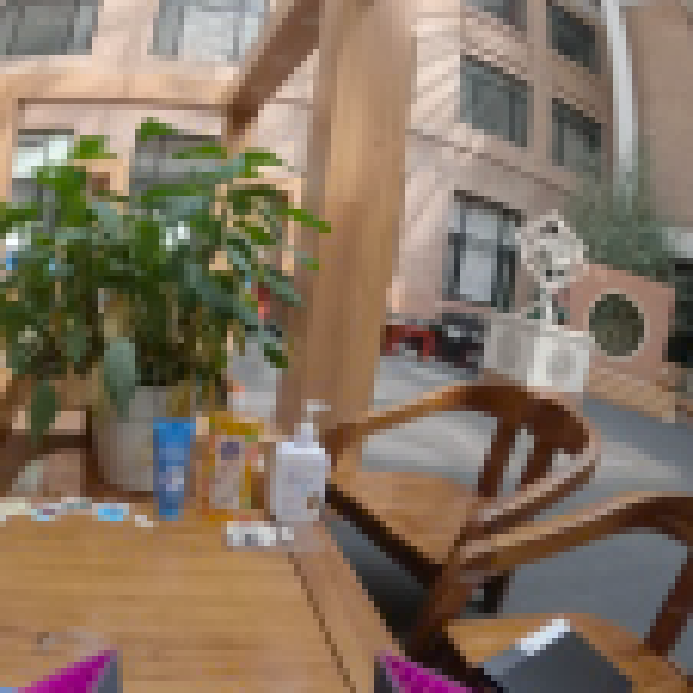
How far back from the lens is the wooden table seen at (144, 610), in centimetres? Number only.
53.2
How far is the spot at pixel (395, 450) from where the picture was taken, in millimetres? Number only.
3375
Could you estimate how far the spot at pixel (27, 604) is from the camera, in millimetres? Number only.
482
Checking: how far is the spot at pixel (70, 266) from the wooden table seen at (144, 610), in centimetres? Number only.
81.2
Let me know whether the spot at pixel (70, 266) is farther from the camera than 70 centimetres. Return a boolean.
true
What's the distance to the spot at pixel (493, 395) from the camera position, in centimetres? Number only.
169.8
